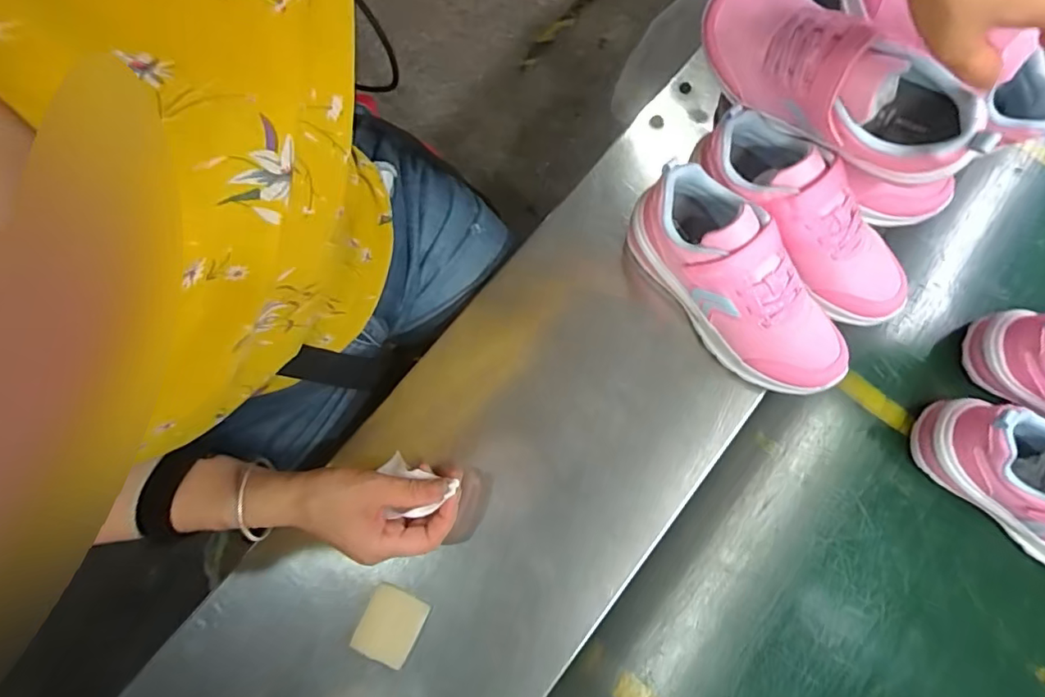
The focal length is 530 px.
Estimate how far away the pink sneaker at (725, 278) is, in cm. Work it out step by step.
Edge pixels: (663, 168), (838, 384)
Actual span parallel to the image plane ≈ 23.7 cm
Span in pixels = √((838 − 663)² + (384 − 168)²) = 278 px
Depth = focal length × actual span / span in pixels = 530 × 23.7 / 278 = 45.2 cm
